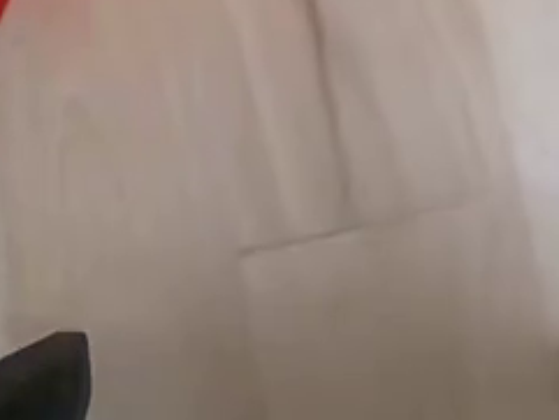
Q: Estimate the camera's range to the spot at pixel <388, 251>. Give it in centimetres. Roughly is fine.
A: 12
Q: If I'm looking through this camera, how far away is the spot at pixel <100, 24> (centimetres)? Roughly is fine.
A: 14
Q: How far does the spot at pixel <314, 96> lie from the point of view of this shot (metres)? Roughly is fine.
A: 0.13
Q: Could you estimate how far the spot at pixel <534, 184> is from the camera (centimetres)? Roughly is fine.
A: 12
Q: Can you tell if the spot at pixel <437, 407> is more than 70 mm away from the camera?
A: yes
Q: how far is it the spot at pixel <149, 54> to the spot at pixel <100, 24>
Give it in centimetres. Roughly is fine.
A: 1
